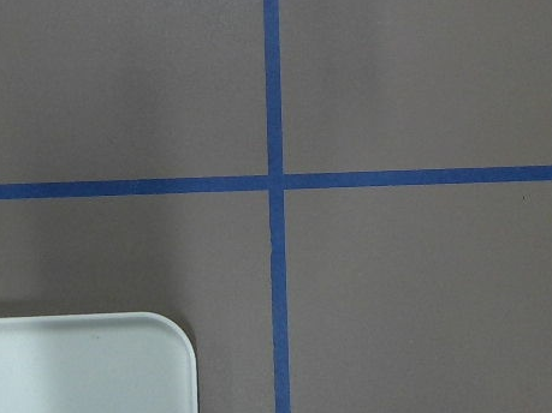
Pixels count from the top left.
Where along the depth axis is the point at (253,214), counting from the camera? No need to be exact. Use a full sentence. Measured from the camera, the point at (253,214) is 37 centimetres away.
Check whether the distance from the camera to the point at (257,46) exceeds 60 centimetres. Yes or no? no
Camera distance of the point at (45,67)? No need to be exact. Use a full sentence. The z-distance from the camera to the point at (45,67) is 36 centimetres.
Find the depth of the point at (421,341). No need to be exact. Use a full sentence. The estimated depth of the point at (421,341) from the camera is 38 centimetres.
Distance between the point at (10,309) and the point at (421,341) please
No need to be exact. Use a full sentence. The 3D distance between the point at (10,309) and the point at (421,341) comes to 27 centimetres.
